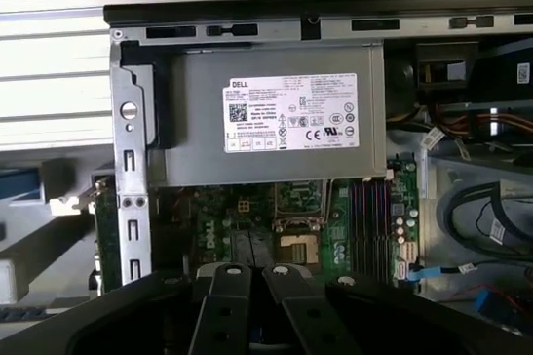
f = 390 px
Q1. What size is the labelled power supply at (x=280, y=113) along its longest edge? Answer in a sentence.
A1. The real-world length of the labelled power supply at (x=280, y=113) comes to approximately 0.123 m.

